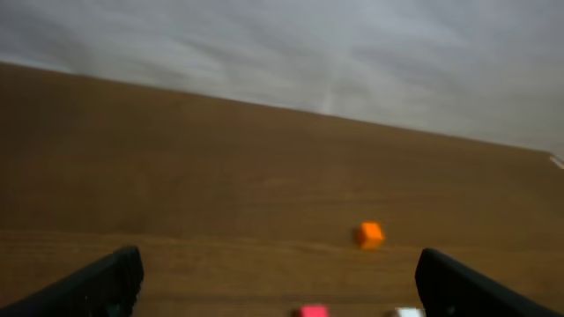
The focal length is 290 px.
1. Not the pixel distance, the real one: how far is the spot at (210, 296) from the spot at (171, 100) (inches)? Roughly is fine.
17 inches
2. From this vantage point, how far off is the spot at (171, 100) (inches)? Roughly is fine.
24 inches
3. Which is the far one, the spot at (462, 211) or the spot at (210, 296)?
The spot at (462, 211)
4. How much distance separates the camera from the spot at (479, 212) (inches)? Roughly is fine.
22 inches
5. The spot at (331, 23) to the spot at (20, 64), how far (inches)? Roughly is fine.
25 inches
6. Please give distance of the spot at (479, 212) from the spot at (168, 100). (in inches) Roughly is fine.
26 inches
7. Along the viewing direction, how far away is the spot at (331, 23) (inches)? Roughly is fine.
23 inches
